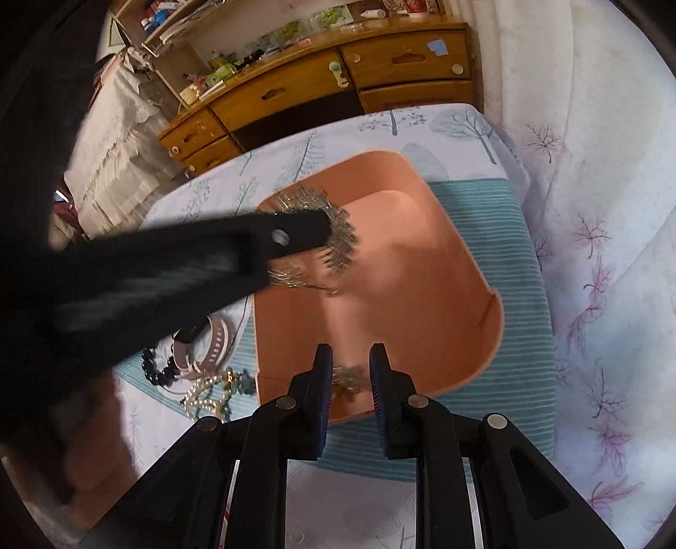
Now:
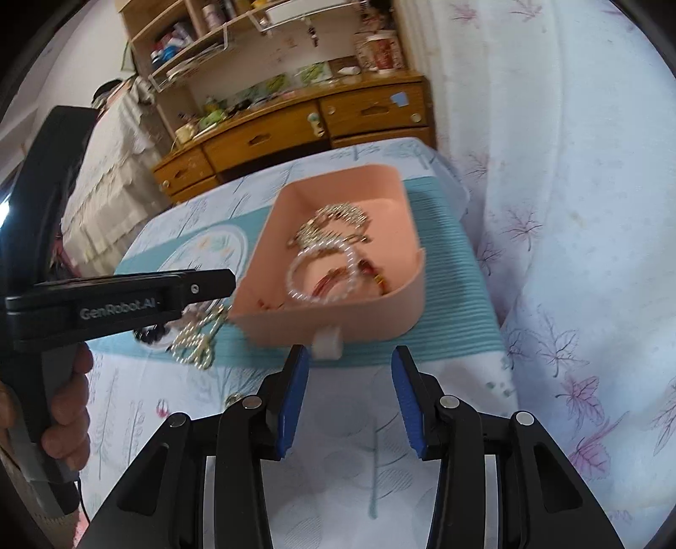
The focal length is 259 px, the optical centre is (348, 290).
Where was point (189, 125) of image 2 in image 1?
[194, 85]
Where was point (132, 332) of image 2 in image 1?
[143, 363]
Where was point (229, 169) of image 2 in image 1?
[243, 127]
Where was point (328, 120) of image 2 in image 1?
[353, 69]
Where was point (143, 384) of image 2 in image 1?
[163, 431]
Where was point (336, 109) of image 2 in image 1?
[361, 57]
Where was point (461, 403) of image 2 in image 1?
on the gripper
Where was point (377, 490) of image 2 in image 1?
out of view
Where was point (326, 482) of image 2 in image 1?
out of view
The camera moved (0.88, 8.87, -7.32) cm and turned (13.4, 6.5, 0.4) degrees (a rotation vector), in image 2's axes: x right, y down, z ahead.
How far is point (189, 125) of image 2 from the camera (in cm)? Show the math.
Same point in image 1: (194, 85)
Lens distortion: too large to triangulate
Estimated depth: about 82.6 cm
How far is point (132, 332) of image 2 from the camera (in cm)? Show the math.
Same point in image 1: (143, 363)
Lens distortion: too large to triangulate
Estimated depth: about 26.0 cm
